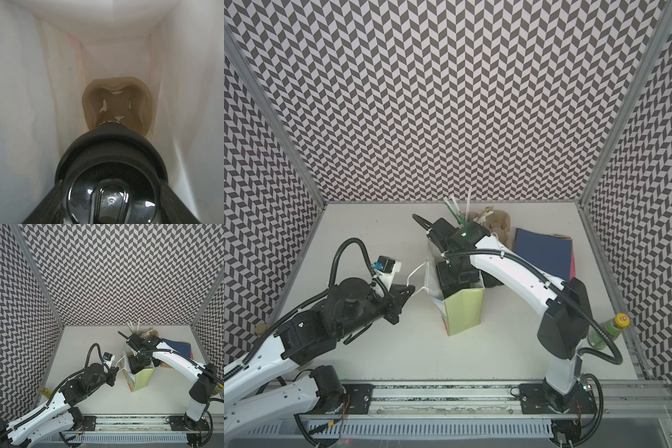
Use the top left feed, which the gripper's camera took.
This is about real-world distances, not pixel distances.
1. What is the distance between the spot at <127, 175> and the spot at <94, 174>, measured point to point? Tell me briefly.
Just about 2.0 centimeters.
2. Compute the depth of the spot at <120, 180> in camera coordinates. Tell me briefly.
It's 7.7 centimeters away.
3. Please tell me the depth of the spot at <67, 203> as seen from the camera. Tell me briefly.
About 7.8 centimeters.
